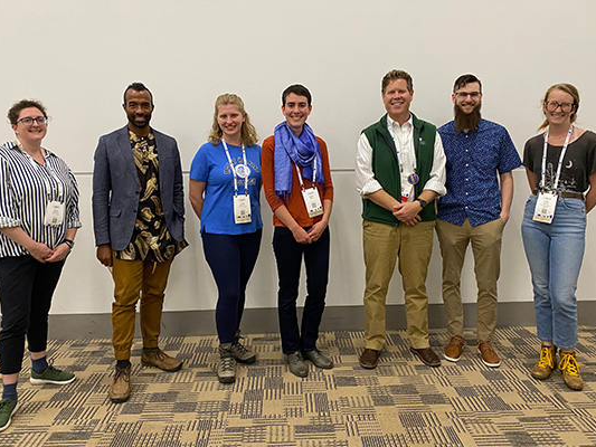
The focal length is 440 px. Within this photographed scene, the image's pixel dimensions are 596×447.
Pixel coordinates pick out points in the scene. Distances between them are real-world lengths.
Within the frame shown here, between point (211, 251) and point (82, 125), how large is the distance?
4.99 ft

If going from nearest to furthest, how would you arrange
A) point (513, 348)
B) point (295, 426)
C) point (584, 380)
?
point (295, 426)
point (584, 380)
point (513, 348)

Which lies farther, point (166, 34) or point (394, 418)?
point (166, 34)

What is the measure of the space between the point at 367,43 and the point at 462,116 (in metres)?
0.96

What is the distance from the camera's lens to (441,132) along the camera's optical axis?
2.85 m

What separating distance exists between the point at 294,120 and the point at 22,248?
1.58 meters

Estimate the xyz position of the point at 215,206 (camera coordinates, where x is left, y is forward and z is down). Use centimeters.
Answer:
(48, 259, -10)

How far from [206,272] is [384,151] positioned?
1.61 metres

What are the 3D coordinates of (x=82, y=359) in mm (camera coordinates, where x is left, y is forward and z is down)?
(1459, 2989, 918)

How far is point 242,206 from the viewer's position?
101 inches

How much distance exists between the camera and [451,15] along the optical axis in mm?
3246

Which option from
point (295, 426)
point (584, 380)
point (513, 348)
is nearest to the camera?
point (295, 426)

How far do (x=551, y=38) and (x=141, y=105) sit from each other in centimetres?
295

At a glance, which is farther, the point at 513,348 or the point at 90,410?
the point at 513,348

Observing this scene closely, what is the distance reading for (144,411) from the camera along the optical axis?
2.30 m

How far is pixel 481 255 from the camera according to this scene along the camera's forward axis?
9.16 ft

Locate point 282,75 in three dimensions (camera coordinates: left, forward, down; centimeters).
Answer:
(11, 323, -108)

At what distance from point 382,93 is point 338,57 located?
695 millimetres

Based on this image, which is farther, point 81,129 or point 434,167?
point 81,129

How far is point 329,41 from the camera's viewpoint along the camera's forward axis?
3.22 metres

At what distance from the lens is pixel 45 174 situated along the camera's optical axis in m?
2.28

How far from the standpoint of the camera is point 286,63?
3224mm

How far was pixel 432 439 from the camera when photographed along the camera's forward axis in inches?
79.4
